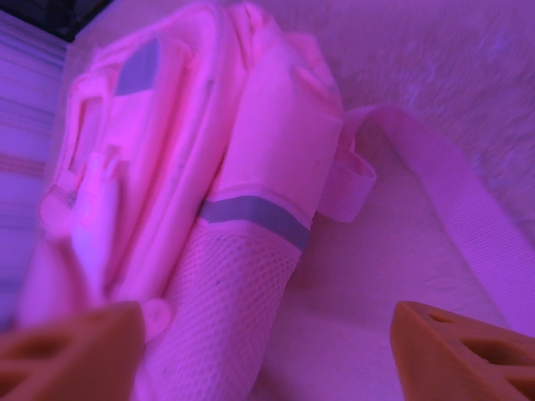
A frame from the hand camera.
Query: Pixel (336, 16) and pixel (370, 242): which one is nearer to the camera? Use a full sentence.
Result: Out of pixel (336, 16) and pixel (370, 242), closest to the camera is pixel (370, 242).
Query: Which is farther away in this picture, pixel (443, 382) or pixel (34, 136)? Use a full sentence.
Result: Between pixel (443, 382) and pixel (34, 136), the more distant from the lens is pixel (34, 136).
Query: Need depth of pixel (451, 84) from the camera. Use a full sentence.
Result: From where the picture was taken, pixel (451, 84) is about 17 centimetres away.
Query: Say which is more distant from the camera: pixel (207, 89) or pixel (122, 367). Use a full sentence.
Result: Of pixel (207, 89) and pixel (122, 367), the one sitting further away is pixel (207, 89).
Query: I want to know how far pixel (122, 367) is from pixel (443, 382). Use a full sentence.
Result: The real-world distance between pixel (122, 367) and pixel (443, 382) is approximately 8 centimetres.
